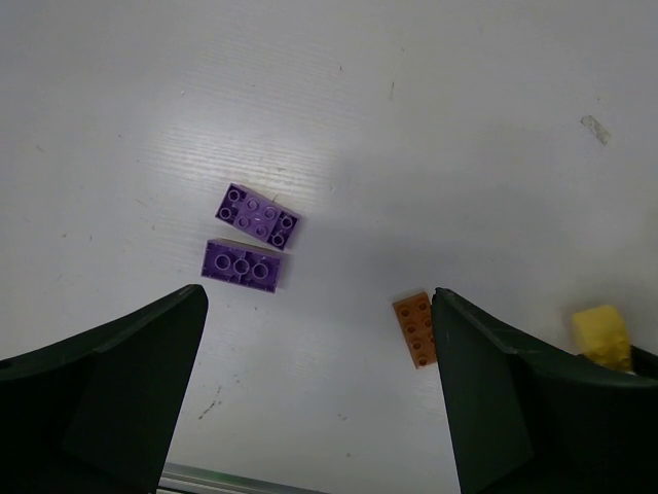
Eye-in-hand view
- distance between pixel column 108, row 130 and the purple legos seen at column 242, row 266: 16 cm
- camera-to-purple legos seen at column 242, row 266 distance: 34 cm
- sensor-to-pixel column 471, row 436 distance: 10 cm
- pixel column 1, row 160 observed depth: 34 cm
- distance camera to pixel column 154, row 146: 34 cm
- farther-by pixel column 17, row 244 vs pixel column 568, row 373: 28 cm
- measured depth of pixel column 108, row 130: 34 cm
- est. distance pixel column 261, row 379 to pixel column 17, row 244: 25 cm
